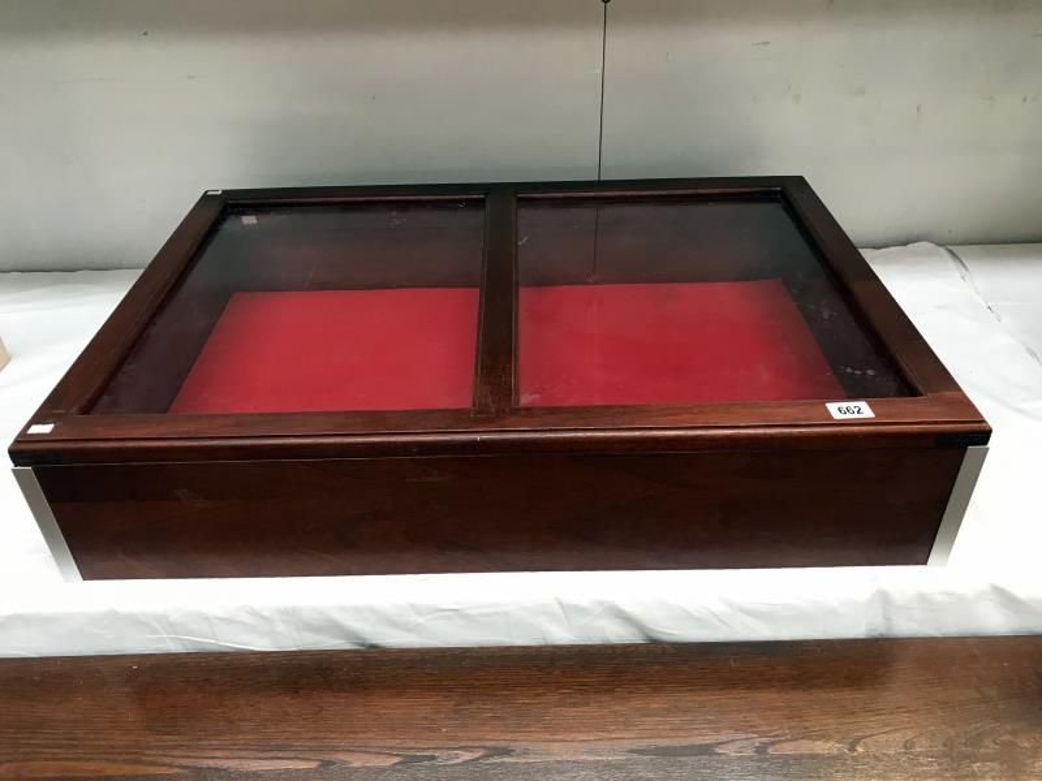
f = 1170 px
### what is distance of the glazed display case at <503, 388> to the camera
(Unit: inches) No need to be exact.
38 inches

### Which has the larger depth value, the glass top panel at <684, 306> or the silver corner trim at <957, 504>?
the glass top panel

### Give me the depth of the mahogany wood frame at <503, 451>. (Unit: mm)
932 millimetres

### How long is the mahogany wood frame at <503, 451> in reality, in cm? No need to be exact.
80 centimetres

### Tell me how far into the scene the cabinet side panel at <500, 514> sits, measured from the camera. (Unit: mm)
977 millimetres

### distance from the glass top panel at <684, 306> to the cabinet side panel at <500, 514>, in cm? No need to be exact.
33 centimetres

